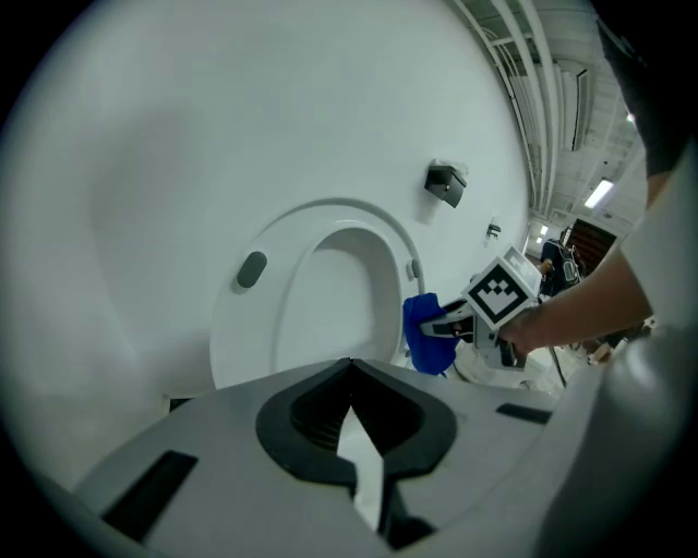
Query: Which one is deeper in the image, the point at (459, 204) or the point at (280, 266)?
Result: That's the point at (459, 204).
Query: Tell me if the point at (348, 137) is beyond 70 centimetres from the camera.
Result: No
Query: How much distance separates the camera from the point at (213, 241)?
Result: Roughly 32.6 centimetres from the viewpoint.
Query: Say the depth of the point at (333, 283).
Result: Somewhere near 22.5 centimetres.
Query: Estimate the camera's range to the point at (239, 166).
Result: Approximately 29.1 centimetres.
